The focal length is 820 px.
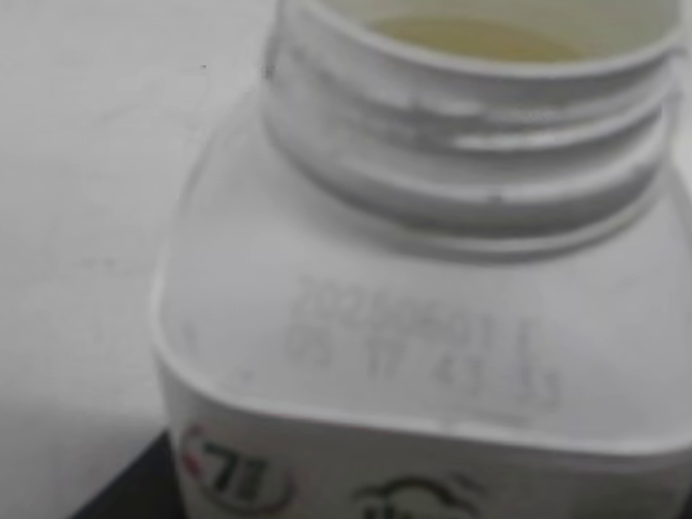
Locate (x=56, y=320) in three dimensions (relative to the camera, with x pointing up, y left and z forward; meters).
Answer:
(-0.012, 0.060, 0.177)

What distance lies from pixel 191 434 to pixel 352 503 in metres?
0.030

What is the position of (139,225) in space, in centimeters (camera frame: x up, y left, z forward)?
(0.8, 4.9, 20.0)

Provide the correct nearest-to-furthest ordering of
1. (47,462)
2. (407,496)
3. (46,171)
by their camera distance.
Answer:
(407,496), (47,462), (46,171)

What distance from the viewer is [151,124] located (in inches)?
8.99

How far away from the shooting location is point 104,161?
0.215m

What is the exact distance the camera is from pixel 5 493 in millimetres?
151

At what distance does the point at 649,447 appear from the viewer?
0.313 feet

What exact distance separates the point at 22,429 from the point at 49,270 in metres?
0.040

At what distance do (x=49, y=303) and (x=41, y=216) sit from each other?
0.028 m

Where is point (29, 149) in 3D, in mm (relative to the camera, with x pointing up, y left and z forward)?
(28, 81, 217)

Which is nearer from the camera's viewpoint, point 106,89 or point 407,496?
point 407,496

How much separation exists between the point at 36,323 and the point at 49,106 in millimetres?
80

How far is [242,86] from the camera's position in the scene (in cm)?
24.2

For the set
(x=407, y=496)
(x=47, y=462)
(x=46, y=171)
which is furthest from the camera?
(x=46, y=171)

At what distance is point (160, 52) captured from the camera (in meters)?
0.253

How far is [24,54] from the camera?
24.9 centimetres

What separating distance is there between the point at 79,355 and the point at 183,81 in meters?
0.102

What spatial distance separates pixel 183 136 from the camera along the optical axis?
22.5 centimetres

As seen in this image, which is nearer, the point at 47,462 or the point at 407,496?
the point at 407,496

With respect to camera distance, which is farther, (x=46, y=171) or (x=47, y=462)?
(x=46, y=171)

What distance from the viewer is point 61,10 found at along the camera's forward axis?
0.267m
